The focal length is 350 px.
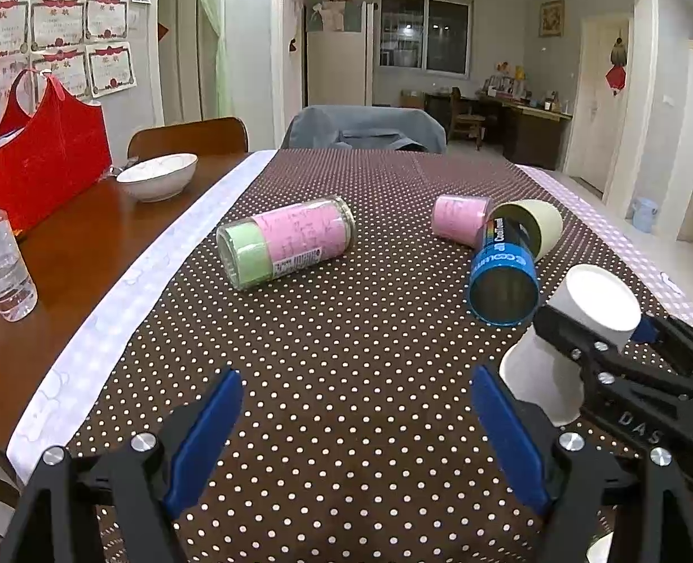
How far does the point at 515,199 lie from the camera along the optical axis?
0.56 metres

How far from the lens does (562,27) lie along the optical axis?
2.76 metres

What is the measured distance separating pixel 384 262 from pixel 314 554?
297mm

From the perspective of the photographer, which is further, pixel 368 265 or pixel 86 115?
pixel 86 115

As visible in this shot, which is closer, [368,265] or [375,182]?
[368,265]

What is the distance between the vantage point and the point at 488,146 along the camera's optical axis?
4.09 m

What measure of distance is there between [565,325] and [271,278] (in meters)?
0.26

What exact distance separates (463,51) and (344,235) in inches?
204.30

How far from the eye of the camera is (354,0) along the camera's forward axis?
3.56 metres

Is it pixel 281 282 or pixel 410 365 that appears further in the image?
pixel 281 282

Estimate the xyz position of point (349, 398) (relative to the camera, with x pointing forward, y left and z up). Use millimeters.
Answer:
(230, -2, -81)

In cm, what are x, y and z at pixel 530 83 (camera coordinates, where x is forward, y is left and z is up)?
(382.0, -259.6, 282.2)

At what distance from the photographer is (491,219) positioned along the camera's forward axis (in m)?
0.37

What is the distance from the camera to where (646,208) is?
2.15 metres

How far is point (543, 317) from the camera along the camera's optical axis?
160 mm

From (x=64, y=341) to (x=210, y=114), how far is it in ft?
7.48

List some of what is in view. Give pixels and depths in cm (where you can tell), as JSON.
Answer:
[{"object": "blue can", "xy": [504, 269], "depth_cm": 26.8}, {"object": "tablecloth", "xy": [341, 353], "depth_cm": 26.9}, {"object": "bowl", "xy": [158, 176]}, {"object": "pink cup", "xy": [458, 217], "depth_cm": 39.0}, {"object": "pale green cup", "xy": [532, 229], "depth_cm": 33.2}]

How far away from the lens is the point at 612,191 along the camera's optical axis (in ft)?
8.35
